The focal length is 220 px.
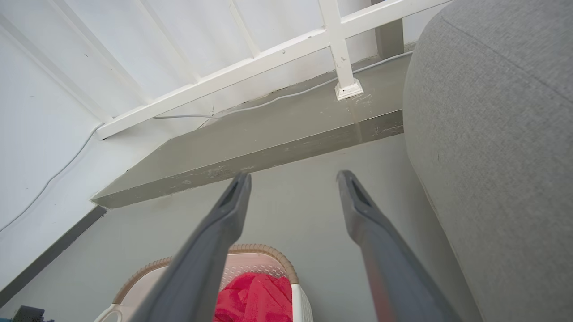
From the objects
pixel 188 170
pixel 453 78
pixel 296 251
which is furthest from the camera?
pixel 188 170

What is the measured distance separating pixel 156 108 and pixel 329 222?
0.604m

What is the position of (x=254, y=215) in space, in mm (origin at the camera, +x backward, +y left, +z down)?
(-541, 77, 136)

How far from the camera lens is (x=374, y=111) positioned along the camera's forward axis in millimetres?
516

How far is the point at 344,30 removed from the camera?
49.4 cm

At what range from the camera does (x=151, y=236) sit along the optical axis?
64.8 centimetres

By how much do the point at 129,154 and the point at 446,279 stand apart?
101.1 cm

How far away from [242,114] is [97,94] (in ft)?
1.560

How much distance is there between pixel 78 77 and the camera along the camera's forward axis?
2.143ft

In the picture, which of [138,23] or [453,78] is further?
[138,23]

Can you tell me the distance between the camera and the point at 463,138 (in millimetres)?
177

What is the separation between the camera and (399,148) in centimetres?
50.4

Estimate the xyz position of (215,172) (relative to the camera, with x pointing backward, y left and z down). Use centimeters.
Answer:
(-66.4, 21.3, 3.6)

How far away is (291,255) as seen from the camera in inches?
17.19

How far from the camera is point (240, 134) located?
2.275ft

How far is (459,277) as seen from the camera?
30.4 cm

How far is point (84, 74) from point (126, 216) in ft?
1.611

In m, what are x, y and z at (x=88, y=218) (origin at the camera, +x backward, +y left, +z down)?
(-0.823, 0.765, 0.226)

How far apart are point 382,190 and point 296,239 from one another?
20.4 centimetres

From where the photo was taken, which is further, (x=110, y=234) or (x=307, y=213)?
(x=110, y=234)

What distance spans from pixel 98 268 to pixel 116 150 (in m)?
0.404

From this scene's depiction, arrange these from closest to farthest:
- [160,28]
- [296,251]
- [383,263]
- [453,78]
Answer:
1. [383,263]
2. [453,78]
3. [296,251]
4. [160,28]
